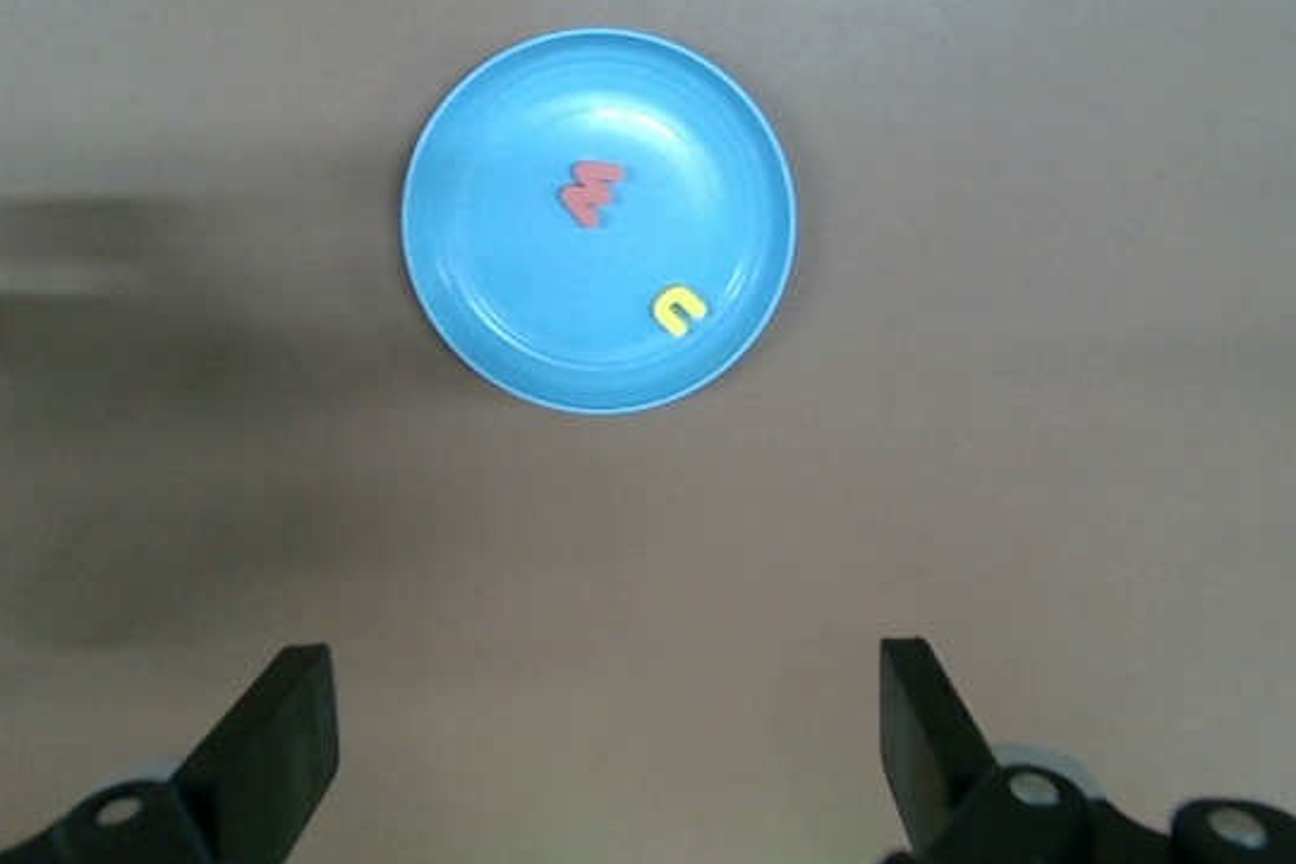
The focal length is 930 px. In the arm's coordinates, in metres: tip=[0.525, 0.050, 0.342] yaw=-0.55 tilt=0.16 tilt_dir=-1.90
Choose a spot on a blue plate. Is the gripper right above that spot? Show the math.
Blue plate: pixel (600, 211)
Spot straight below the gripper: (621, 260)
Error right in the picture ≈ -0.010 m
Error up in the picture ≈ 0.026 m
Picture right, in the arm's axes = (cos(yaw), sin(yaw)) = (cos(-0.55), sin(-0.55)) = (0.853, -0.523)
Picture up, in the arm's axes = (-sin(yaw), cos(yaw)) = (0.523, 0.853)
Move = error right × picture right + error up × picture up = -0.010 × (0.853, -0.523) + 0.026 × (0.523, 0.853) = (0.005, 0.027) m
New position = tip + move = (0.525, 0.050) + (0.005, 0.027) = (0.530, 0.077) m
Length of the move = √(0.005² + 0.027²) = 0.027 m
Lined up (within 0.02 m)? 0.027 ≥ 0.02, so no
